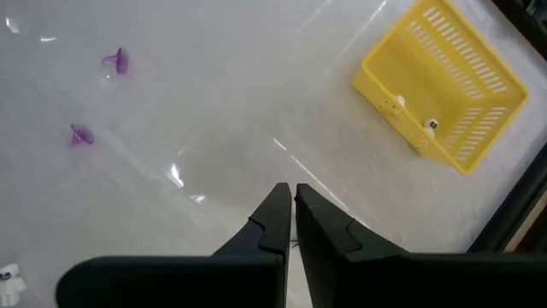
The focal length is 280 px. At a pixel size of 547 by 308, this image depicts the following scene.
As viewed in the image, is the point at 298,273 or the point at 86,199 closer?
the point at 86,199

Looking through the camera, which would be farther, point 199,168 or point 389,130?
point 389,130

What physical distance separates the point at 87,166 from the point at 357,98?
284 mm

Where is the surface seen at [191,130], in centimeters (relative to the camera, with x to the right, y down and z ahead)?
(-8.2, -2.3, 28.1)

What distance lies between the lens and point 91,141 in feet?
0.874

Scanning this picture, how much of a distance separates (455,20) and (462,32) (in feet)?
0.049

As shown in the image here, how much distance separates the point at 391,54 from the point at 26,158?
1.269 ft

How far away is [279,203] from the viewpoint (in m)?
0.087

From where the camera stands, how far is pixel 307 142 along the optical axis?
11.80 inches

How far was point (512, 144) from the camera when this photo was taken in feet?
1.127

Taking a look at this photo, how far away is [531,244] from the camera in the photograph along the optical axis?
0.336 metres

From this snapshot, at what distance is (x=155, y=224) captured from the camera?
0.275 meters

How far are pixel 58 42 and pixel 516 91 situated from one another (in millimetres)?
455

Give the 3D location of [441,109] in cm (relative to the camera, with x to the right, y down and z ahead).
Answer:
(19.6, -5.1, 32.3)

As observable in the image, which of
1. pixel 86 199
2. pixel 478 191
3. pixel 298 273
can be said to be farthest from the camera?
pixel 478 191

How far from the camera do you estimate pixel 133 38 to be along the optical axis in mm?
273

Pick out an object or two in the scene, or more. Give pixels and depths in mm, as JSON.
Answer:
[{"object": "yellow basket", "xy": [444, 85], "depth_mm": 324}]

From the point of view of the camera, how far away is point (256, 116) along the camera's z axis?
291mm
